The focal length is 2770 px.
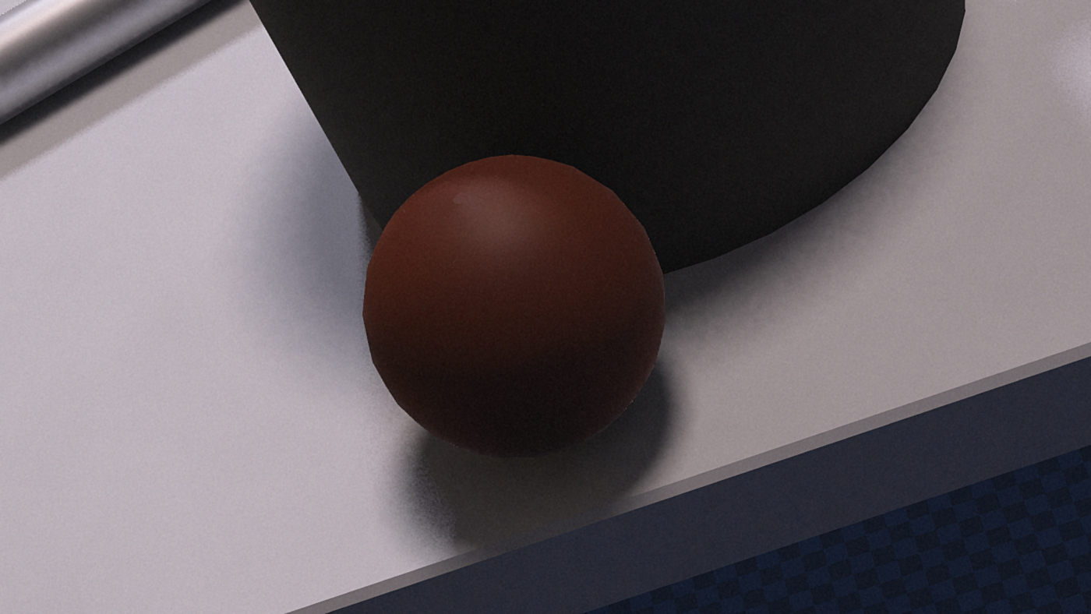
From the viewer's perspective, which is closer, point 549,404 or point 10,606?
point 549,404

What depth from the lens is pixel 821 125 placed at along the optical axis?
2.098 feet

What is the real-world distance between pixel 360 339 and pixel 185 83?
0.456ft

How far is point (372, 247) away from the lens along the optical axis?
27.47 inches

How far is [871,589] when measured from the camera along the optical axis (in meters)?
1.675

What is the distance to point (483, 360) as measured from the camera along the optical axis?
0.580m

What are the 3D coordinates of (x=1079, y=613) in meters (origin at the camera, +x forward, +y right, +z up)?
(1.609, 0.310, -0.178)

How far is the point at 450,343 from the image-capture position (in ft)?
1.905

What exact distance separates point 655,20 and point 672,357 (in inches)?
3.12

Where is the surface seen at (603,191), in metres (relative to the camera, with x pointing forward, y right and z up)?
(0.600, 0.013, 0.025)

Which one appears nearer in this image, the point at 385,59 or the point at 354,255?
the point at 385,59

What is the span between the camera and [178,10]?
79.3 cm

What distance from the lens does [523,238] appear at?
58.0cm

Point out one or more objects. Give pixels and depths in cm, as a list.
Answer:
- ball (513, 307): 57.7 cm

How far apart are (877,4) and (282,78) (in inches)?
7.74

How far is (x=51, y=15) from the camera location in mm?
782

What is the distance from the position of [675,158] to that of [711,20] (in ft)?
0.119

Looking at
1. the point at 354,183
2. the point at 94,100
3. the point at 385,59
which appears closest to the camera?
the point at 385,59
